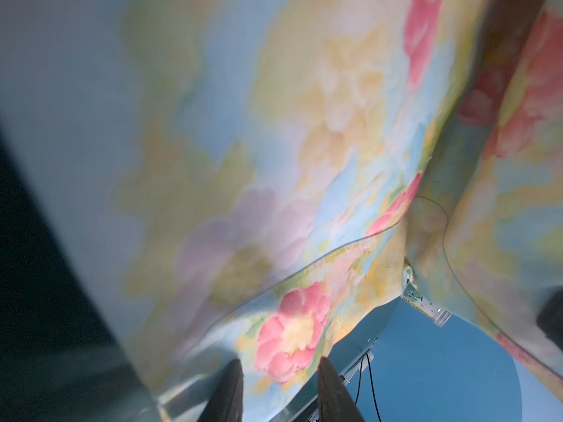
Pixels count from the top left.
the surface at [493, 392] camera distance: 50 cm
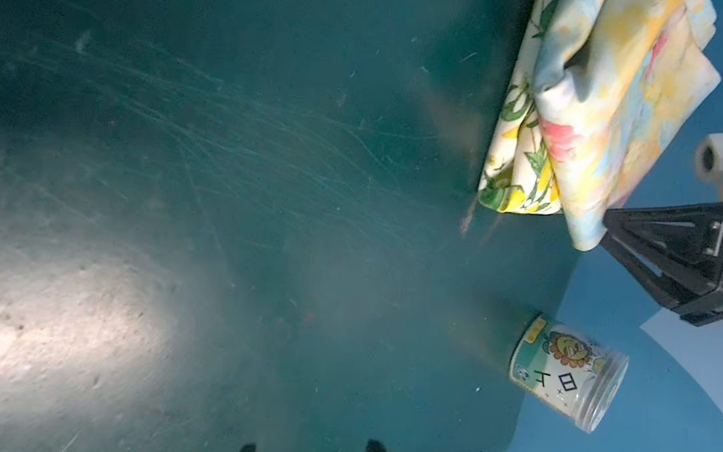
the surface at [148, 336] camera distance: 15 cm
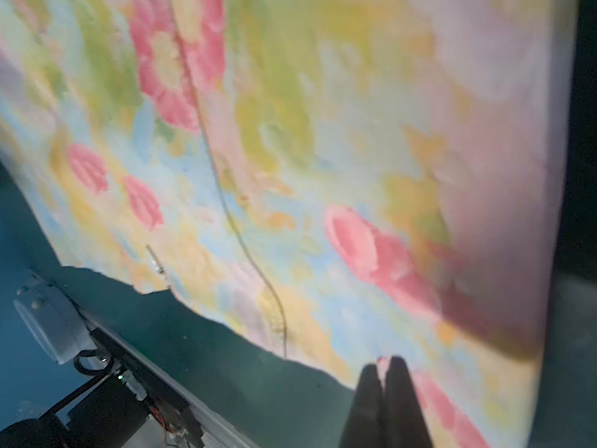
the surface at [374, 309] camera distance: 13 cm
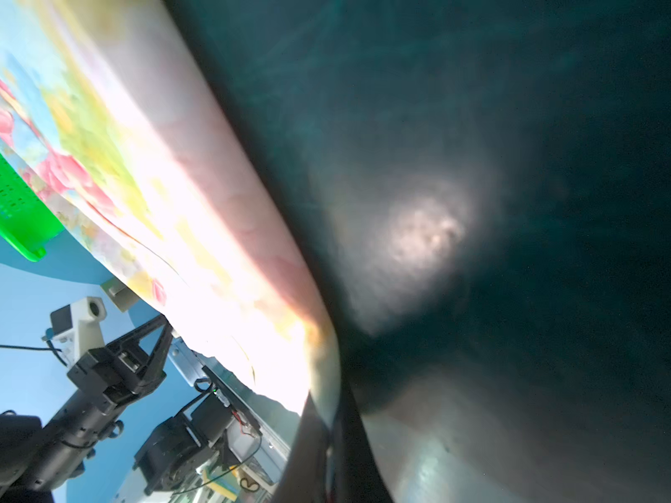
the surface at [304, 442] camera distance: 7 cm
